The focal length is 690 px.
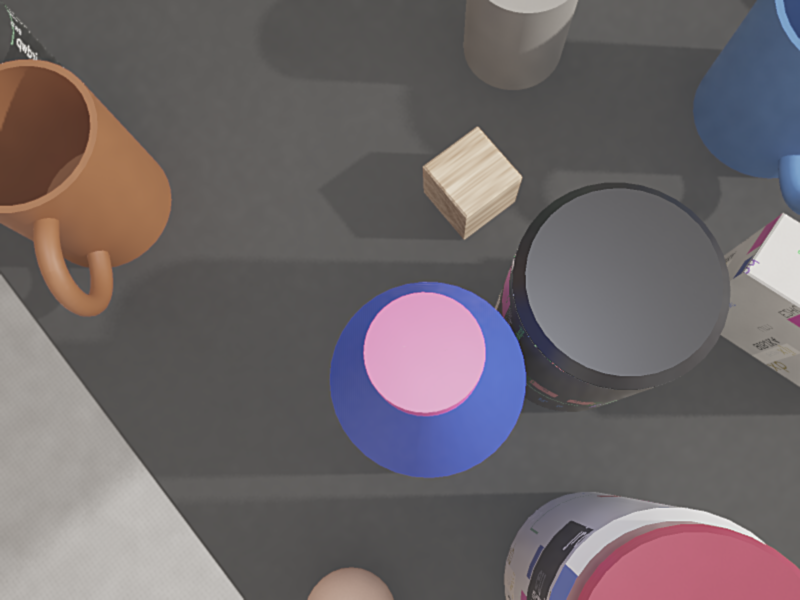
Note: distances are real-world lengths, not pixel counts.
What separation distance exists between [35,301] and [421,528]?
0.229 m

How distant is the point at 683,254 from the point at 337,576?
0.627 ft

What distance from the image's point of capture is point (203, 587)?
114.5cm

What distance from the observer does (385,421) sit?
19.8 cm

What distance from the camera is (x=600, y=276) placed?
0.236 meters

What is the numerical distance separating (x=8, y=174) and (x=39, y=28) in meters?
0.114

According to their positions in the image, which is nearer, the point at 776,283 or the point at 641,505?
the point at 641,505

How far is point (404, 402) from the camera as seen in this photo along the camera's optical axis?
169 millimetres

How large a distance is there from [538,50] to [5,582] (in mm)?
1251

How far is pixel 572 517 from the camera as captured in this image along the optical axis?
25.0 cm

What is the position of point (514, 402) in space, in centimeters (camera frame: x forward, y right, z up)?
(21.3, 3.5, -3.2)

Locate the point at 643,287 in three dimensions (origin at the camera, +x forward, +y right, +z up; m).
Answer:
(0.234, 0.082, 0.004)

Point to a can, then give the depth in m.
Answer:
[613, 295], 0.234 m

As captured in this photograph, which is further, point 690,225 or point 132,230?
point 132,230

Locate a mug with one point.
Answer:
[93, 199]

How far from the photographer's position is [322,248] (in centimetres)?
35.9

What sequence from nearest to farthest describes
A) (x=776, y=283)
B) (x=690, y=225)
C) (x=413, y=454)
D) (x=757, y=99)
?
1. (x=413, y=454)
2. (x=690, y=225)
3. (x=776, y=283)
4. (x=757, y=99)

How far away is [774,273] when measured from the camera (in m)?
0.272

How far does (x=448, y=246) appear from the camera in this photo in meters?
0.356
